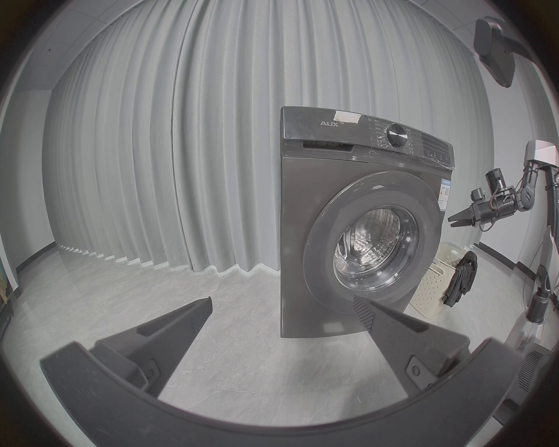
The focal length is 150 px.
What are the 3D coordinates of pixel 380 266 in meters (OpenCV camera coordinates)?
(0.371, 0.160, 0.481)

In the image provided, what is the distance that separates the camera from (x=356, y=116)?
0.29 meters

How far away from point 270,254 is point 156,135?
1081 millimetres

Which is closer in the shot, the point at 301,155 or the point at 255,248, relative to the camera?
the point at 301,155

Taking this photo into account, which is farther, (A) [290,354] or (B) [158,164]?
(B) [158,164]

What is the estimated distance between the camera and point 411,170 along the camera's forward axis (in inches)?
12.67

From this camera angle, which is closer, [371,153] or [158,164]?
[371,153]

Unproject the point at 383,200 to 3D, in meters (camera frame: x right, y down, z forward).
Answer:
(0.264, -0.059, 0.334)

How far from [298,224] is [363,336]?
0.65 meters

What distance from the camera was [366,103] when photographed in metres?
0.68

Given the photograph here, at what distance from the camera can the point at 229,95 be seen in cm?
66.3

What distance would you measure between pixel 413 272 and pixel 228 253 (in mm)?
1027

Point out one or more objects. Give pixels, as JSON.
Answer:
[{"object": "dark garment", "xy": [461, 278]}]

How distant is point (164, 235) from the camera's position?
0.91 meters

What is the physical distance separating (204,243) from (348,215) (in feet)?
3.17

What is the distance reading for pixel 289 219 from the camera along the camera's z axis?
38.4 cm

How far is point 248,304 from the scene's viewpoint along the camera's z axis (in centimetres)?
77.1

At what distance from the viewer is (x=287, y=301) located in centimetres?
47.6
